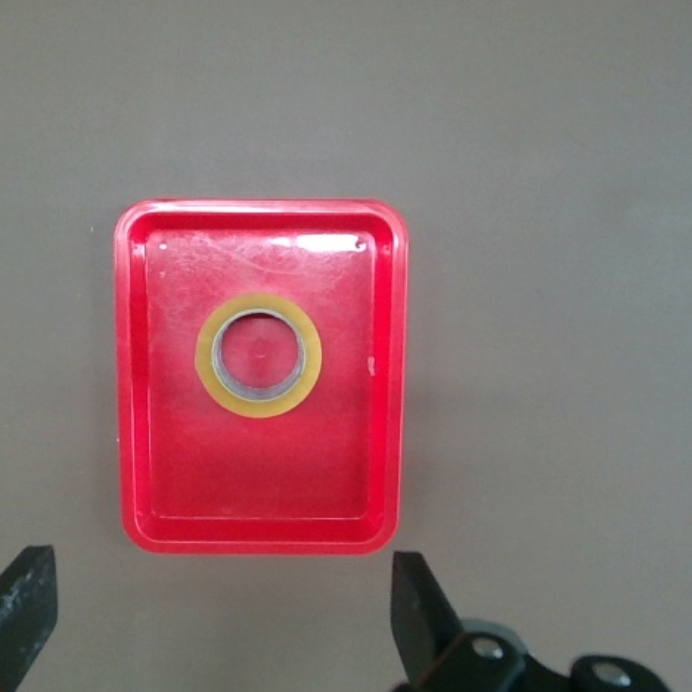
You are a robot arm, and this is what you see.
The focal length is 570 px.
Give the along-axis distance from the fingertip plane to the tape at x=251, y=402. About 13.5 inches along the axis.
Hey, is the hand aimed at the tape at x=251, y=402 to within about 1.3 inches? (Y/N) Y.
